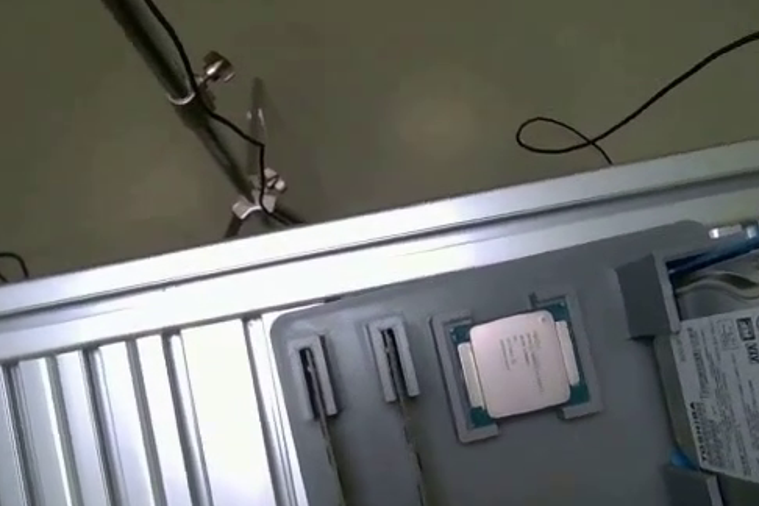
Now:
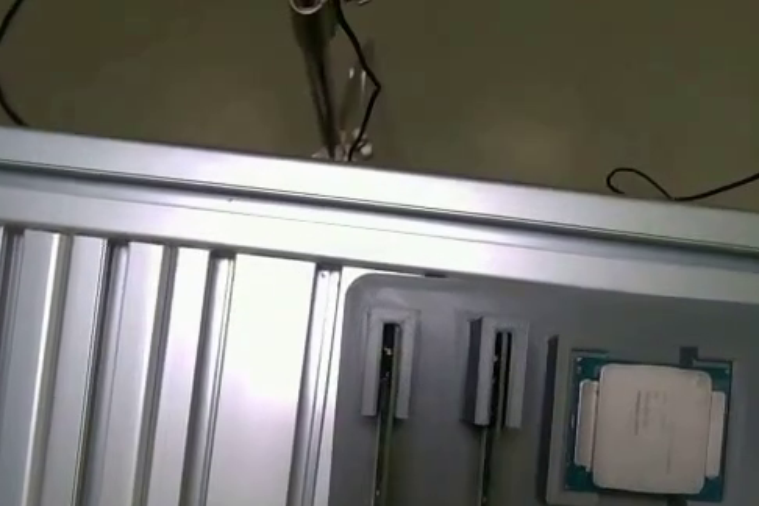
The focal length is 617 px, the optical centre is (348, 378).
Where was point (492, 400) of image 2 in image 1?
[393, 381]
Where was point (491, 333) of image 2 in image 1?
[377, 333]
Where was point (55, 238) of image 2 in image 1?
[42, 361]
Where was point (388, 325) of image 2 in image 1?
[301, 351]
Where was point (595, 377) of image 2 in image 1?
[467, 338]
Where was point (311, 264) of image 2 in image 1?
[238, 320]
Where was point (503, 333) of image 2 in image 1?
[385, 330]
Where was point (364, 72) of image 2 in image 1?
[261, 113]
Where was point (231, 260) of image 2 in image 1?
[179, 335]
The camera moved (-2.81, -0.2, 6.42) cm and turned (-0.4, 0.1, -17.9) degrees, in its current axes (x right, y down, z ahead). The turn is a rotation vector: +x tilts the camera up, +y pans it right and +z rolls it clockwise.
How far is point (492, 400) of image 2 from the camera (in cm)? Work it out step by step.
Same point in image 1: (393, 381)
Lens distortion: small
Corrected for the turn = (393, 381) rotated by (0.4, -0.1, 17.9) degrees = (389, 390)
Parallax in x = 389 - 492 = -103 px
Pixels from centre = 389 - 348 = 41 px
Depth = (focal length * move right - pixels from centre * move ahead) / parallax = (617 * (-2.81) - 41 * 6.42) / (-103) = (-1733.77 - 263.22) / (-103) = -1996.99 / (-103) = 19.4 cm
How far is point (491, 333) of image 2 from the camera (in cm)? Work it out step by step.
Same point in image 1: (377, 333)
Lens distortion: small
Corrected for the turn = (377, 333) rotated by (0.4, -0.1, 17.9) degrees = (389, 340)
Parallax in x = 389 - 491 = -102 px
Pixels from centre = 389 - 348 = 41 px
Depth = (focal length * move right - pixels from centre * move ahead) / parallax = (617 * (-2.81) - 41 * 6.42) / (-102) = (-1733.77 - 263.22) / (-102) = -1996.99 / (-102) = 19.6 cm
